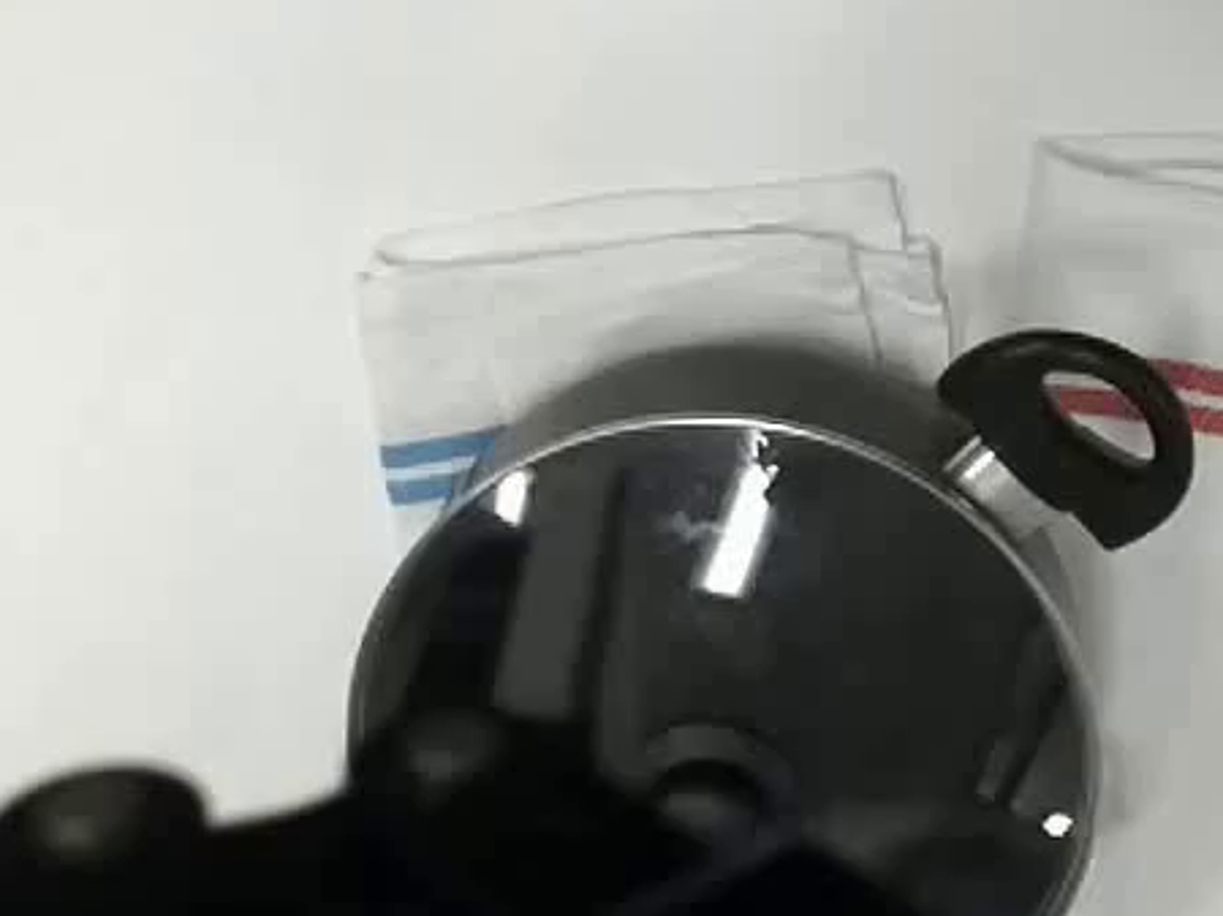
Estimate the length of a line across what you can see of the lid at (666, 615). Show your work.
True span ≈ 24.1 cm
Endpoints: (422, 541), (1093, 747)
Span in the image = √((1093 − 422)² + (747 − 541)²) = 702 px
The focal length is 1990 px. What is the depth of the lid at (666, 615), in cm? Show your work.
Depth = focal length × true span ÷ span in the image = 1990 × 24.1 ÷ 702 = 68.3 cm
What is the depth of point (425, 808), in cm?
11.0
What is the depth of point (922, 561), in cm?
68.1
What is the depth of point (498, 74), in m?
0.712
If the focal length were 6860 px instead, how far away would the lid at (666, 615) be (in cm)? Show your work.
Depth = focal length × true span ÷ span in the image = 6860 × 24.1 ÷ 702 = 235.5 cm
